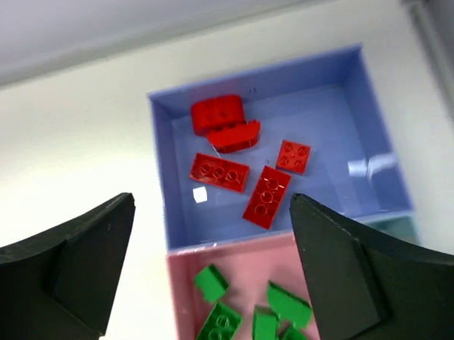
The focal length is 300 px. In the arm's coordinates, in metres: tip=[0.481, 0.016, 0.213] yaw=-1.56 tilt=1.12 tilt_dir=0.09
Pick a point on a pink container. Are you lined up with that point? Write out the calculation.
Pink container: pixel (180, 295)
Spot straight below the gripper: (241, 220)
Offset right in the image ≈ -0.057 m
Offset up in the image ≈ -0.074 m
Image right, in the arm's axes = (cos(yaw), sin(yaw)) = (cos(-1.56), sin(-1.56)) = (0.011, -1.000)
Image up, in the arm's axes = (-sin(yaw), cos(yaw)) = (1.000, 0.011)
Move = offset right × image right + offset up × image up = -0.057 × (0.011, -1.000) + (-0.074) × (1.000, 0.011) = (-0.075, 0.056) m
Goal = tip + move = (0.481, 0.016) + (-0.075, 0.056) = (0.406, 0.072) m
Distance to move = √((-0.075)² + 0.056²) = 0.094 m
Lined up (within 0.02 m)? 0.094 ≥ 0.02, so no
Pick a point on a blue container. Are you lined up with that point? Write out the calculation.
Blue container: pixel (326, 122)
Spot straight below the gripper: (241, 220)
Offset right in the image ≈ 0.104 m
Offset up in the image ≈ 0.112 m
Image right, in the arm's axes = (cos(yaw), sin(yaw)) = (cos(-1.56), sin(-1.56)) = (0.011, -1.000)
Image up, in the arm's axes = (-sin(yaw), cos(yaw)) = (1.000, 0.011)
Move = offset right × image right + offset up × image up = 0.104 × (0.011, -1.000) + 0.112 × (1.000, 0.011) = (0.113, -0.103) m
Goal = tip + move = (0.481, 0.016) + (0.113, -0.103) = (0.594, -0.087) m
Distance to move = √(0.113² + (-0.103)²) = 0.153 m
Lined up (within 0.02 m)? 0.153 ≥ 0.02, so no
